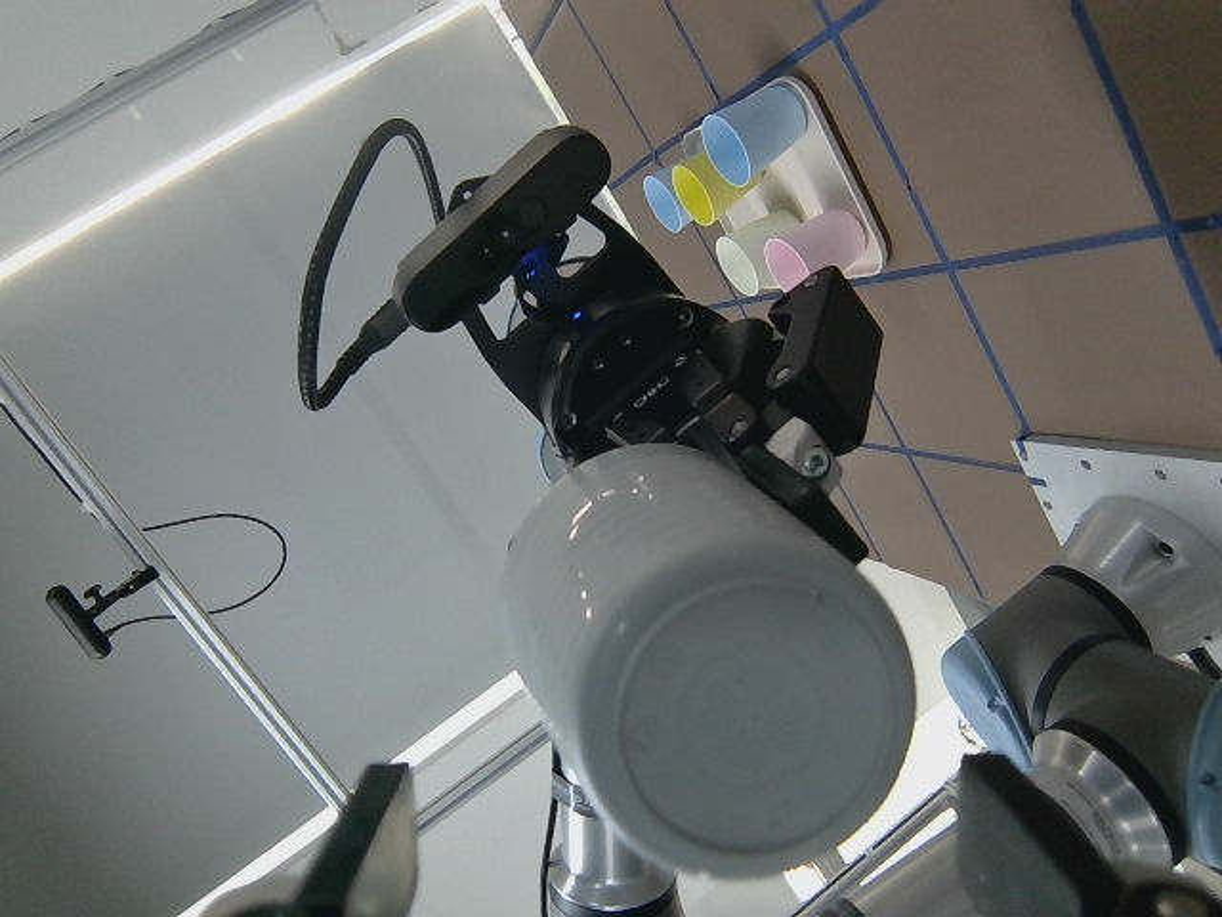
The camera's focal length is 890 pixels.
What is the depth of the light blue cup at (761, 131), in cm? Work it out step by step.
Physical size ≈ 10.5 cm
Opposite edges: (710, 158), (805, 109)
Size in pixels = √((805 − 710)² + (158 − 109)²) = 107 px
Depth = focal length × physical size ÷ size in pixels = 890 × 10.5 ÷ 107 = 87.3 cm
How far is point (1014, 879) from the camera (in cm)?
12.4
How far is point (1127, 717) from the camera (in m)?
0.62
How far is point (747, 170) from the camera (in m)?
0.88
